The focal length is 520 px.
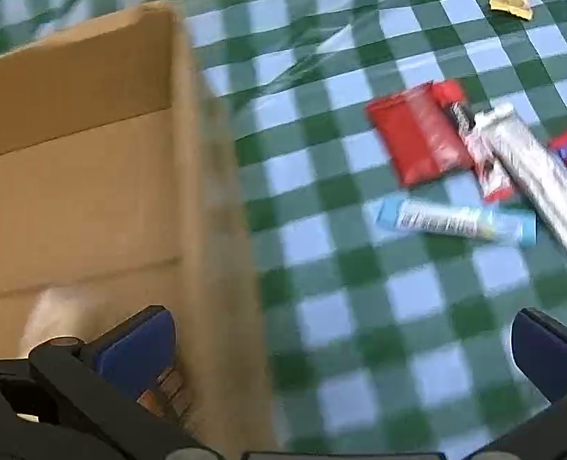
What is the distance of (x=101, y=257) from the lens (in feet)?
1.155

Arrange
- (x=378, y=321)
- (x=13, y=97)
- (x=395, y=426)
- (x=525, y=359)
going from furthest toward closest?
(x=13, y=97)
(x=378, y=321)
(x=395, y=426)
(x=525, y=359)

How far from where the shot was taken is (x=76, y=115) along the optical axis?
385 millimetres

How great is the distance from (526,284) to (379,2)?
268mm

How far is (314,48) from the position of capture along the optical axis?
1.370 ft

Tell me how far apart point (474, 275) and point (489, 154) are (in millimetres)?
91

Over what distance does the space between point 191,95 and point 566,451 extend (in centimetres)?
25.6

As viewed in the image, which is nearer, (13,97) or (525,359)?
(525,359)

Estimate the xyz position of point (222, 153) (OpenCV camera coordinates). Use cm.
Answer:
(-4.1, -5.0, 33.9)

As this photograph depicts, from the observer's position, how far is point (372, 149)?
0.375m

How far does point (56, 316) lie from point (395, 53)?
1.067ft

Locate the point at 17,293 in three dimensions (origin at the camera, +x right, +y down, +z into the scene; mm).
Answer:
(-201, 50, 353)

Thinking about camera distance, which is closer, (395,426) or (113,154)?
(395,426)

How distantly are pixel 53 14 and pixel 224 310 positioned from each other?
15.63 inches

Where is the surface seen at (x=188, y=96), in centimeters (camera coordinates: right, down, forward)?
(-5.2, -7.1, 27.0)

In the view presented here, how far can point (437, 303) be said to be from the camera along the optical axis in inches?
12.59

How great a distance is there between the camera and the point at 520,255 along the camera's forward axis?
0.319 metres

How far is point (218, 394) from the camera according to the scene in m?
0.212

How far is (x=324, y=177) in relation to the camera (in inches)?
14.75

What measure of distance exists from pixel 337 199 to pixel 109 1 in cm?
26.1

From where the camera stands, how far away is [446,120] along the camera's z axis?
14.03 inches

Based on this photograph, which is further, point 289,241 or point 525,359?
point 289,241

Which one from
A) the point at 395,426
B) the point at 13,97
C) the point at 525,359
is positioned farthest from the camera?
the point at 13,97
